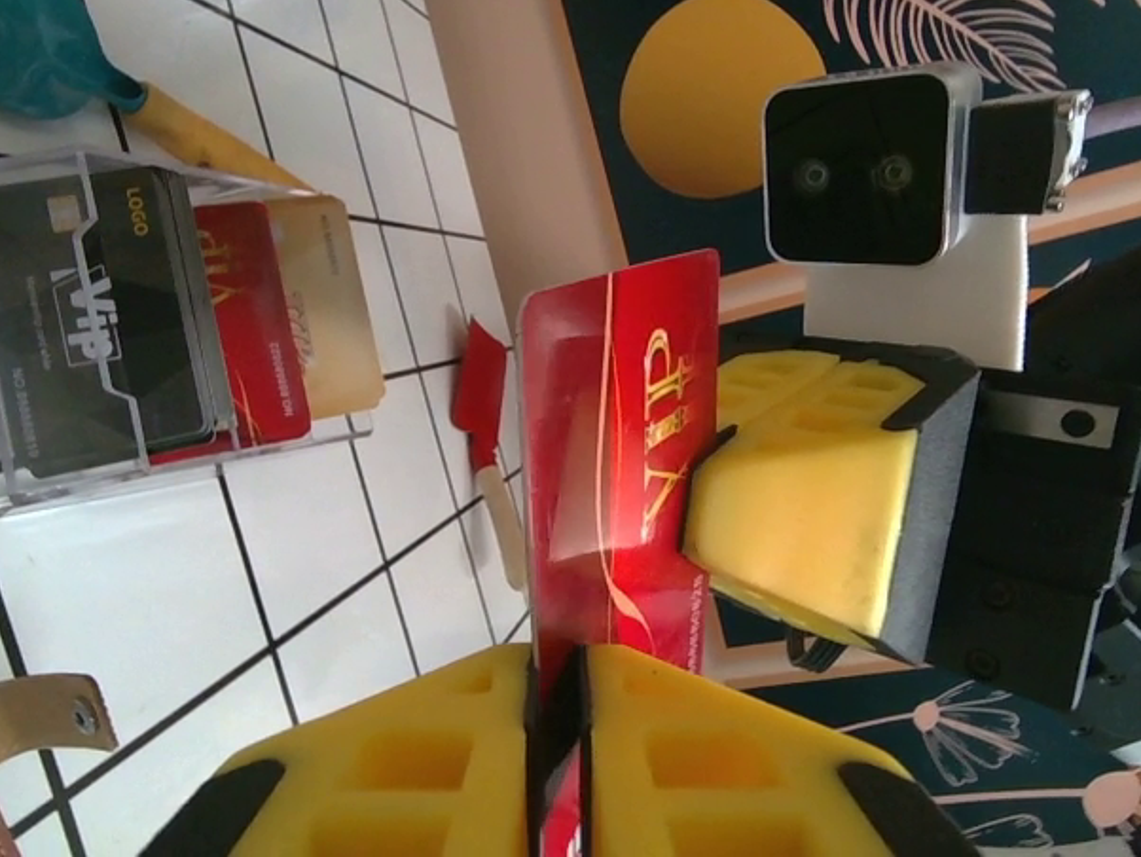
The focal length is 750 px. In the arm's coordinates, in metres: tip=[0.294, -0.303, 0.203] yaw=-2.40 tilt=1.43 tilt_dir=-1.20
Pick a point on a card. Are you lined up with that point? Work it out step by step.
Card: pixel (620, 419)
Where the gripper would land if lowered straight down: left of the picture
Offset right in the picture ≈ -0.018 m, after correcting for the viewing angle (in raw pixels, the point is right of the landing spot)
Offset up in the picture ≈ 0.025 m
Picture right, in the arm's axes = (cos(yaw), sin(yaw)) = (cos(-2.40), sin(-2.40)) = (-0.737, -0.675)
Picture up, in the arm's axes = (-sin(yaw), cos(yaw)) = (0.675, -0.737)
Move = offset right * picture right + offset up * picture up = -0.018 * (-0.737, -0.675) + 0.025 * (0.675, -0.737) = (0.030, -0.006) m
Target = tip + move = (0.294, -0.303) + (0.030, -0.006) = (0.324, -0.309) m
Length of the move = sqrt(0.030^2 + (-0.006)^2) = 0.031 m
Lined up (within 0.02 m)? 0.031 >= 0.02, so no
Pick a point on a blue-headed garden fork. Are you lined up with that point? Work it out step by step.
Blue-headed garden fork: pixel (23, 42)
Where the gripper would land if lowered straight down: left of the picture
Offset right in the picture ≈ -0.053 m, after correcting for the viewing angle (in raw pixels, the point is right of the landing spot)
Offset up in the picture ≈ 0.228 m
Picture right, in the arm's axes = (cos(yaw), sin(yaw)) = (cos(-2.40), sin(-2.40)) = (-0.737, -0.675)
Picture up, in the arm's axes = (-sin(yaw), cos(yaw)) = (0.675, -0.737)
Move = offset right * picture right + offset up * picture up = -0.053 * (-0.737, -0.675) + 0.228 * (0.675, -0.737) = (0.193, -0.132) m
Target = tip + move = (0.294, -0.303) + (0.193, -0.132) = (0.487, -0.435) m
Length of the move = sqrt(0.193^2 + (-0.132)^2) = 0.234 m
Lined up (within 0.02 m)? 0.234 >= 0.02, so no
